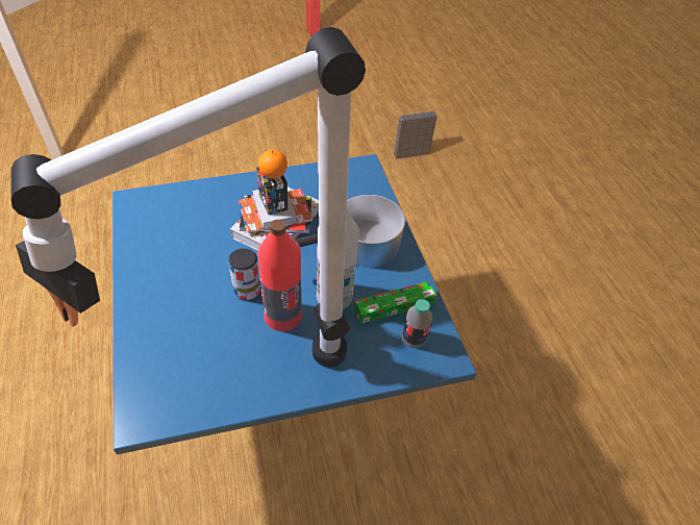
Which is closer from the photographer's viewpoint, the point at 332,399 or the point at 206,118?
the point at 206,118

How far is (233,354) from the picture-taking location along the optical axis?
4.153 feet

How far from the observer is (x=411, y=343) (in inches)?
50.87

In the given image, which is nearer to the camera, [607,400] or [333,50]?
[333,50]

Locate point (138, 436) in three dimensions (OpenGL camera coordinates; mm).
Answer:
(-428, -353, -1131)

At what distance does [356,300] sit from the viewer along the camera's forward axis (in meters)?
1.336

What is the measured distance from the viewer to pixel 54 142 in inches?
98.92

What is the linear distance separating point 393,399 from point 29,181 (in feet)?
4.875

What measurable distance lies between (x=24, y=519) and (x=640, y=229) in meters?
2.561

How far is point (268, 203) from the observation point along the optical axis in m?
1.408

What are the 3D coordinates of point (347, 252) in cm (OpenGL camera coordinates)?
(-0.6, 2.1, -120.3)

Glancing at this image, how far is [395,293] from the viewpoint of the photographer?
1357 millimetres

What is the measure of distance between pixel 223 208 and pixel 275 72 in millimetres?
890

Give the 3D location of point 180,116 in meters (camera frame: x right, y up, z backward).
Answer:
(-0.214, 0.185, -0.709)

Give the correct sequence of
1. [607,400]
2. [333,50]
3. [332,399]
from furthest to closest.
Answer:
[607,400]
[332,399]
[333,50]

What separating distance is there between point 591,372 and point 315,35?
1.762 metres

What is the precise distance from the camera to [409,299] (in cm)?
134.7

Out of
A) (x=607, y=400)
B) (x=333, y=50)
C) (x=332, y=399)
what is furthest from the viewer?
(x=607, y=400)

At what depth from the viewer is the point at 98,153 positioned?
71.2cm

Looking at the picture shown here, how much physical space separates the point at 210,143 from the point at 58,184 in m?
2.132

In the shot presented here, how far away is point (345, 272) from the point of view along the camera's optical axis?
1.253 meters

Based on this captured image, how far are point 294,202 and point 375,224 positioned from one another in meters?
0.226
